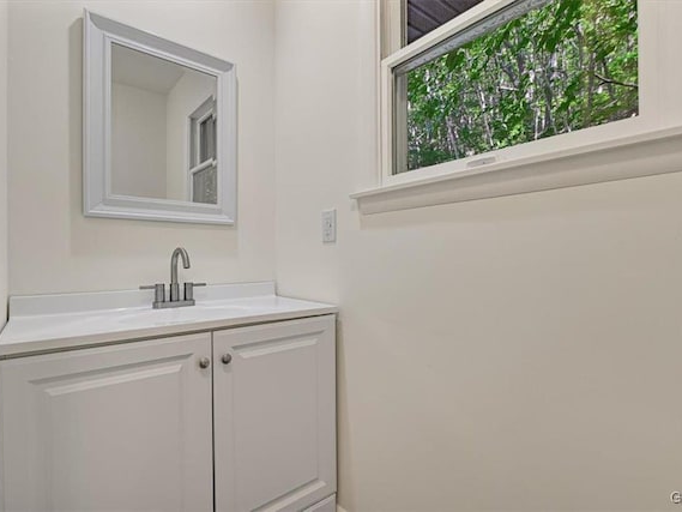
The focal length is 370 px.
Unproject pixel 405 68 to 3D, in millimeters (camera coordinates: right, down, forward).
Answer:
(220, -638, 1272)

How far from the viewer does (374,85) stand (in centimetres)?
129

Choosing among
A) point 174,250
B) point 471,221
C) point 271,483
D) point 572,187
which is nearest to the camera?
point 572,187

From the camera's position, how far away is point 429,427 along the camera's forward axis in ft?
3.72

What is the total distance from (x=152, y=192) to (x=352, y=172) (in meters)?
0.81

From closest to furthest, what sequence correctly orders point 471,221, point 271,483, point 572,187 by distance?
point 572,187
point 471,221
point 271,483

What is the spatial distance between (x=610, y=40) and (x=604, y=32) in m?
0.02

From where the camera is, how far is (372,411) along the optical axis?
1305mm

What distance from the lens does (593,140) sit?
2.66ft

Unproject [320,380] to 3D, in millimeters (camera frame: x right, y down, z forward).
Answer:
(-76, 457, 1353)

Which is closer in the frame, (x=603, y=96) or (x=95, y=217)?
(x=603, y=96)

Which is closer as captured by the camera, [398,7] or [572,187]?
[572,187]

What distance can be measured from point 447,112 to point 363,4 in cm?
52

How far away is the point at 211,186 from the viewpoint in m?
1.62

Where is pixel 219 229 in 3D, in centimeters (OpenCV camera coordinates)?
(-55, -12, 165)

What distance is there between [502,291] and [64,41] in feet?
5.46

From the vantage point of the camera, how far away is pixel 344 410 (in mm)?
1402

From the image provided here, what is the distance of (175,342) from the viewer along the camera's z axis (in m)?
1.02

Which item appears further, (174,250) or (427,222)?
(174,250)

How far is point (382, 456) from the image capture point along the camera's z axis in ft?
4.16

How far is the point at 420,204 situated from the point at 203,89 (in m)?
1.12

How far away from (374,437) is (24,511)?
37.9 inches

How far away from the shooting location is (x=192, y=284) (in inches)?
59.4
